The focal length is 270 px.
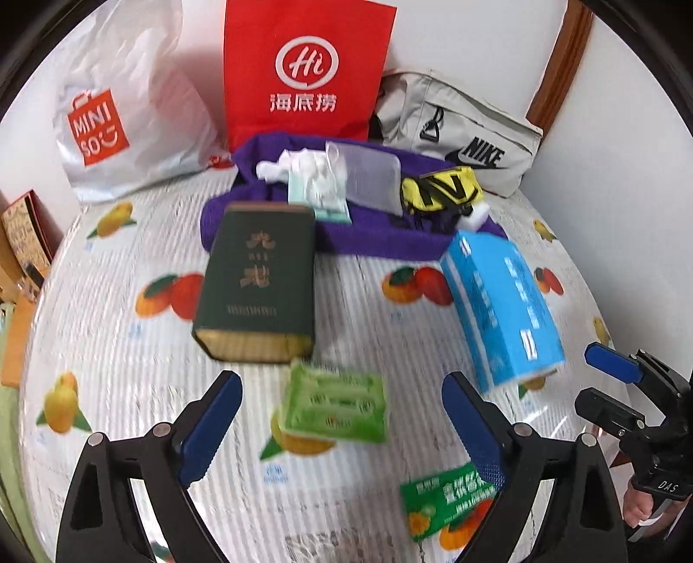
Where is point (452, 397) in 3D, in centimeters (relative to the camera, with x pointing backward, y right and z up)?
(-10.0, 4.6, -4.1)

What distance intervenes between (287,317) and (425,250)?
0.595 feet

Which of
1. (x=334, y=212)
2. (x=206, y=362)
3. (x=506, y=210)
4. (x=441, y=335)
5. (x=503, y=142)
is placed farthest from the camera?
(x=506, y=210)

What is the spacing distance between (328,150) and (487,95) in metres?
0.354

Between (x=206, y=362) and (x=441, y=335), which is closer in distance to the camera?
(x=206, y=362)

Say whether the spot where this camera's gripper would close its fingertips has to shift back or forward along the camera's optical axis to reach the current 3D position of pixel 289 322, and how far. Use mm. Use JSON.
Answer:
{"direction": "forward", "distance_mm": 25}

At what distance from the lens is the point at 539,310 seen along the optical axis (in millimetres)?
205

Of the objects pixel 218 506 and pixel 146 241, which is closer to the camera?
pixel 218 506

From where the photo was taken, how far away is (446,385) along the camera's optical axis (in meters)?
0.107

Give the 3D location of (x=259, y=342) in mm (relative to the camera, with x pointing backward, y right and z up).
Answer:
(-160, -52, -26)

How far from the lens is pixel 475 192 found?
0.285 metres

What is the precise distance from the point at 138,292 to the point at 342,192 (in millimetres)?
243

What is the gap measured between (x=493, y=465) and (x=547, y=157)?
794 millimetres

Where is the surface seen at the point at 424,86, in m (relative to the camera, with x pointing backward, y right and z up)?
(-0.299, 0.128, 0.333)

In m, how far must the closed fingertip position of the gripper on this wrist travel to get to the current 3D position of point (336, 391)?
0.044

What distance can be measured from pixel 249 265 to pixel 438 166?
370 millimetres

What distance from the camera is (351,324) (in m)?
0.233

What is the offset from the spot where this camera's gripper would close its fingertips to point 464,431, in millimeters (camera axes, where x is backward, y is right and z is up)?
(46, 47, -15)

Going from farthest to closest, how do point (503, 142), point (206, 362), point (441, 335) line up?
1. point (503, 142)
2. point (441, 335)
3. point (206, 362)

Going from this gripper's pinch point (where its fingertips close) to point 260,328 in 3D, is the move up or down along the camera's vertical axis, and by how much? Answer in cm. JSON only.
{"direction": "up", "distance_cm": 1.9}

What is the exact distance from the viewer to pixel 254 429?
0.171 metres

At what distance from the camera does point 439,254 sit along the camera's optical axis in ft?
0.919

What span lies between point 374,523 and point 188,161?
0.446m

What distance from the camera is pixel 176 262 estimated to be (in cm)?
23.3

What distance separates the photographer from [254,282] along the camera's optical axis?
0.165 metres

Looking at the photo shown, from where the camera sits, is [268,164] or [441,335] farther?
[268,164]

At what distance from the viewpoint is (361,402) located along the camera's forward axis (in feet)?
0.548
